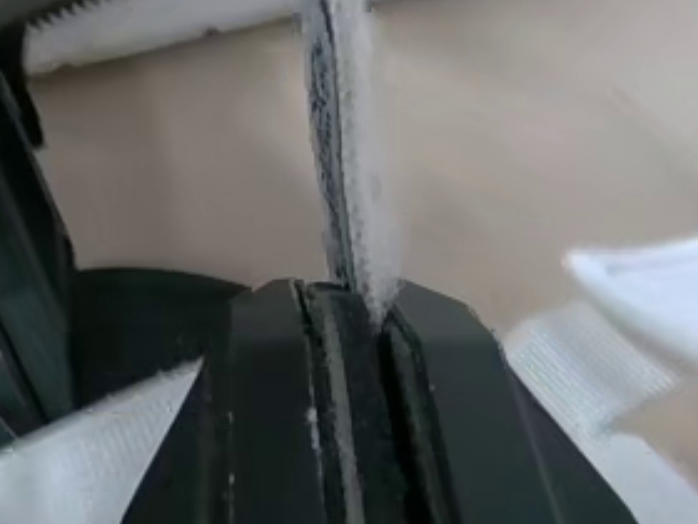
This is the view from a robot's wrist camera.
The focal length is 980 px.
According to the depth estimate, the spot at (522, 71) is 28.7 centimeters from the camera.
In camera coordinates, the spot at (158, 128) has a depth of 26.1 centimeters.
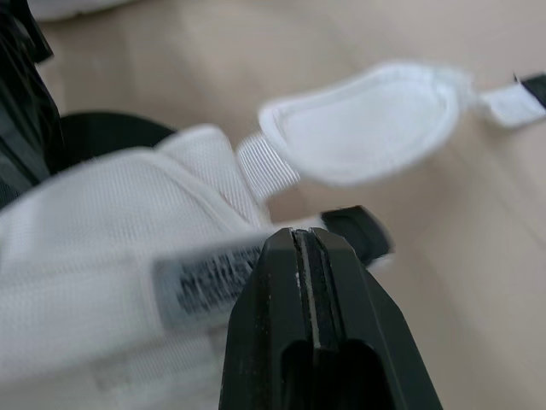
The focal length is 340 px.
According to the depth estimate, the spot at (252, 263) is 8.7 centimeters from the camera.
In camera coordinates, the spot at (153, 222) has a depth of 9.9 centimeters.
